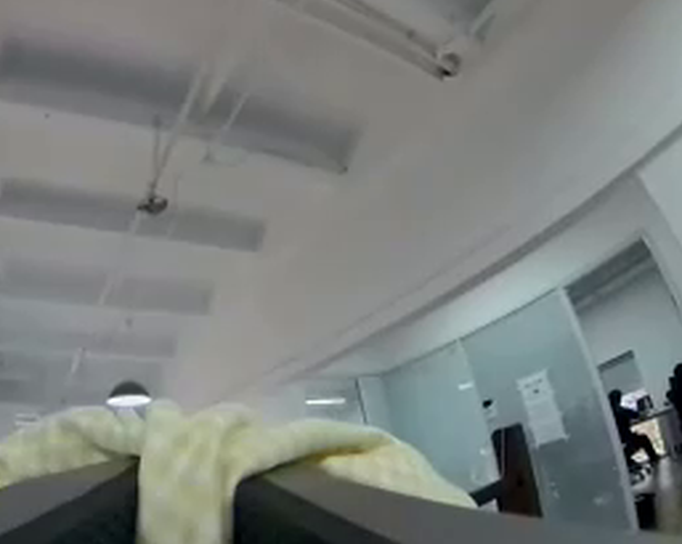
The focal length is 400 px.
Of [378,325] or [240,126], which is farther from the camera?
[378,325]

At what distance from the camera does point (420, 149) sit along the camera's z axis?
10.263 feet

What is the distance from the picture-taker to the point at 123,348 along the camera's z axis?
514.8cm

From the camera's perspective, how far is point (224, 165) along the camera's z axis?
3.291 m

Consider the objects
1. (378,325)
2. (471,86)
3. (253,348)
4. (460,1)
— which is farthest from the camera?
(253,348)

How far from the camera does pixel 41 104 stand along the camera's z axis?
1978mm

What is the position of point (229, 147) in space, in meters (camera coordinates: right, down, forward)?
(-0.825, -0.987, 2.987)

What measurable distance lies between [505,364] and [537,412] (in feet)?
1.952

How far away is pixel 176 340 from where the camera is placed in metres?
5.486

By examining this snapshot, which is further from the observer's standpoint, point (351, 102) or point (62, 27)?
point (351, 102)

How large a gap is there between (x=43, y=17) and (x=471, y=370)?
16.945 ft

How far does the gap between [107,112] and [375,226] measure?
89.09 inches

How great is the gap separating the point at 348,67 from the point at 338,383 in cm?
387.0

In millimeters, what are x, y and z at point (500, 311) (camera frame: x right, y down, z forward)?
(1698, 416, 4500)

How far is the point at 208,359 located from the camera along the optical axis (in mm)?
5254

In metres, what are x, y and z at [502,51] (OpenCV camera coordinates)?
(1.161, -1.414, 2.616)

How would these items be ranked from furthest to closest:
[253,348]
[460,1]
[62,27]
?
1. [253,348]
2. [460,1]
3. [62,27]

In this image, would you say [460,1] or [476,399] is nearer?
[460,1]

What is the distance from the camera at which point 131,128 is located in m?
2.603

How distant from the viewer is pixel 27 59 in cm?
180.2

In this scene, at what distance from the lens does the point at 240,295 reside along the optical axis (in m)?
4.850

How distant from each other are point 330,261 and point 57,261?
9.271ft

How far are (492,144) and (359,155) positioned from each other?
1.242 metres
